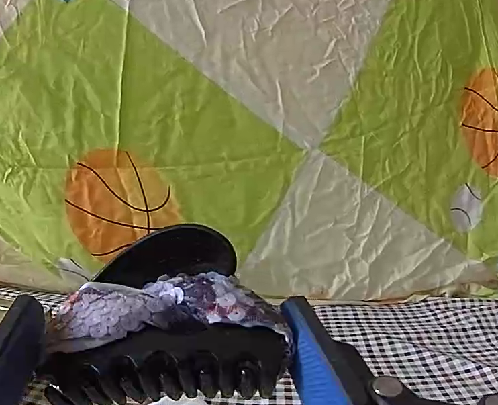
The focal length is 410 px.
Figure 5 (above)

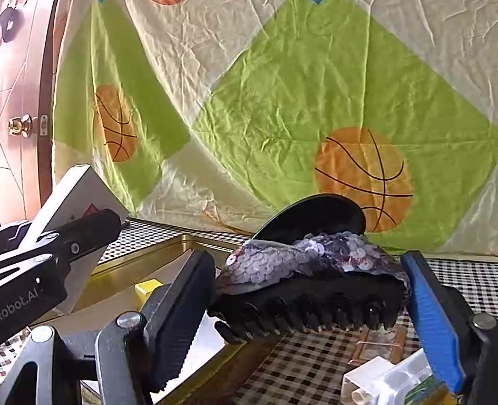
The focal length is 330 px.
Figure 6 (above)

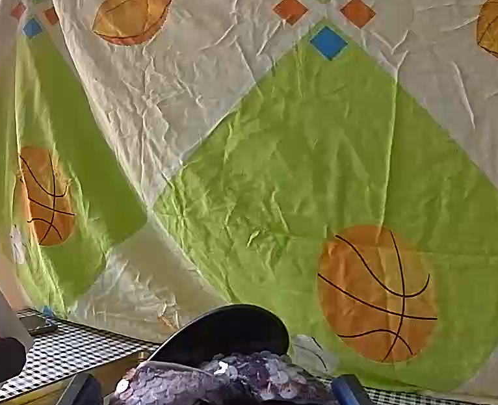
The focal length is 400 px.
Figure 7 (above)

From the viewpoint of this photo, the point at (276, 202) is 48.7 cm away.
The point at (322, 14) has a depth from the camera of 49.0 cm.
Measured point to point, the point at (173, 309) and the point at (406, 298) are 31.3 cm apart.
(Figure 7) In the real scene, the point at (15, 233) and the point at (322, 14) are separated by 59.5 cm, point to point.
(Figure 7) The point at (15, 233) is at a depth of 60.8 cm.
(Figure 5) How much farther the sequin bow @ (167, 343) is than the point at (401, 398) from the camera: 2.4 cm.
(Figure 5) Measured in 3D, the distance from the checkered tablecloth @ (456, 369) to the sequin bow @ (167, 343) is 37.8 cm.
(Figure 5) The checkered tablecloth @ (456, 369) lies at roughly 36.0 cm from the camera.
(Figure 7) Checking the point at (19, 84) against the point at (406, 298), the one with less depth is the point at (406, 298).
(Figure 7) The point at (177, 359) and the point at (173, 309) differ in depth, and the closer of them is the point at (177, 359).
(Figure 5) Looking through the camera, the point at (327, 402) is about 8.4 cm away.
